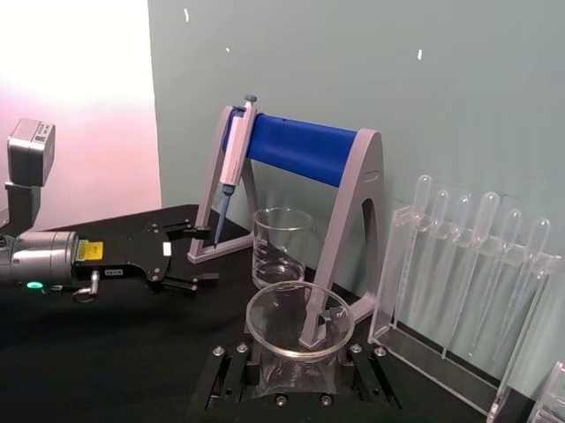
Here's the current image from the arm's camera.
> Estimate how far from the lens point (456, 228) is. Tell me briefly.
About 14.4 in from the camera.
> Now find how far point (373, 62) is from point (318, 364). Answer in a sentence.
It's about 16.8 in.
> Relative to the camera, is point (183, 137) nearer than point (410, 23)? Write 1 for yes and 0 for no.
0
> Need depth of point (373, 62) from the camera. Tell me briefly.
Roughly 18.0 in.
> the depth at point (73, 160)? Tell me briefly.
Looks like 37.2 in.
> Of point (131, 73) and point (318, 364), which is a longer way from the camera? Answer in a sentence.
That would be point (131, 73).
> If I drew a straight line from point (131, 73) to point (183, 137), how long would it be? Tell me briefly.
Somewhere around 9.4 in.
